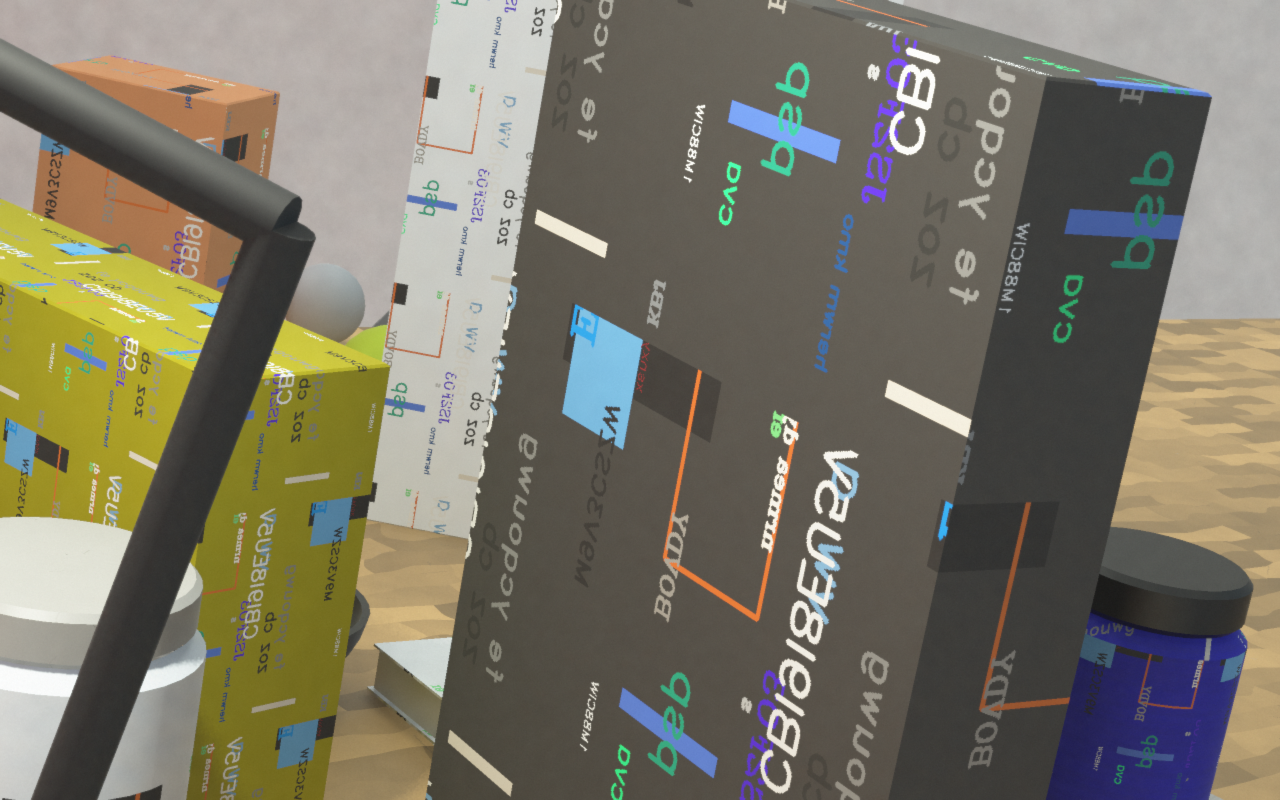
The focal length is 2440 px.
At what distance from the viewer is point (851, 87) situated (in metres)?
0.60

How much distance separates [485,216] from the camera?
106.6 centimetres

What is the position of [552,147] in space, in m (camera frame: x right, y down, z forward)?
(-0.025, -0.074, 0.711)

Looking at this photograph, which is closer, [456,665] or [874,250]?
[874,250]

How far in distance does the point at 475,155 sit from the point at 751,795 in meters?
0.49

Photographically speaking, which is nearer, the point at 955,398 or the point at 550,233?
the point at 955,398

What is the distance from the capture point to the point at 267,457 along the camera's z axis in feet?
2.32

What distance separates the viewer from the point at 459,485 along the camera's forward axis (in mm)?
1096

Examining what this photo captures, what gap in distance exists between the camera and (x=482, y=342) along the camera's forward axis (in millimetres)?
1079

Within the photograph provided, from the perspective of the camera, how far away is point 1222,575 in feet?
2.41

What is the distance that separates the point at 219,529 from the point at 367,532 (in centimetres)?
38.8

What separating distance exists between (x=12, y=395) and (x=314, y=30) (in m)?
3.13

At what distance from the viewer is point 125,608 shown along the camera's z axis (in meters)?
0.46

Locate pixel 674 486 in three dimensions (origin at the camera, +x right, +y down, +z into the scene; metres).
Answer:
(0.009, 0.023, 0.660)

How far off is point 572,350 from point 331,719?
0.15 m

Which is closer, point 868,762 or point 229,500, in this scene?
point 868,762

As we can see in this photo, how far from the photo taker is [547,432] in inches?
28.07
